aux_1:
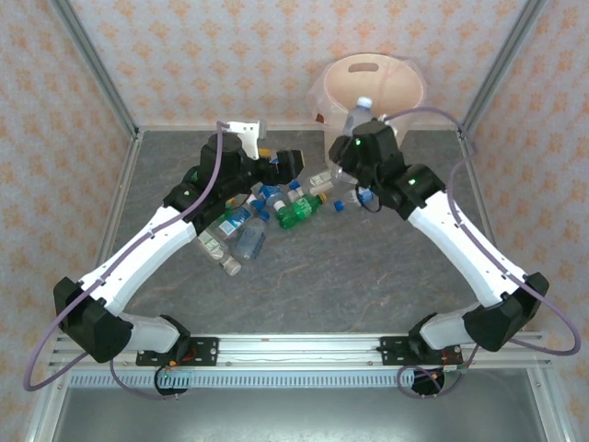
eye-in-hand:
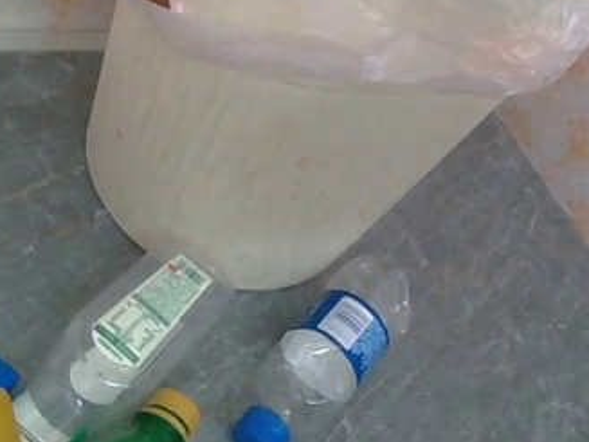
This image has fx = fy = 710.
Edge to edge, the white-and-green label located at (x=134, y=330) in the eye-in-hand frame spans 31 millimetres.
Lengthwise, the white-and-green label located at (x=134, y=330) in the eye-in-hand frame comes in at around 73 millimetres.
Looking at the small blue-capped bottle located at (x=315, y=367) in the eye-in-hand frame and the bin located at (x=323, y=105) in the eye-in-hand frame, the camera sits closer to the bin.
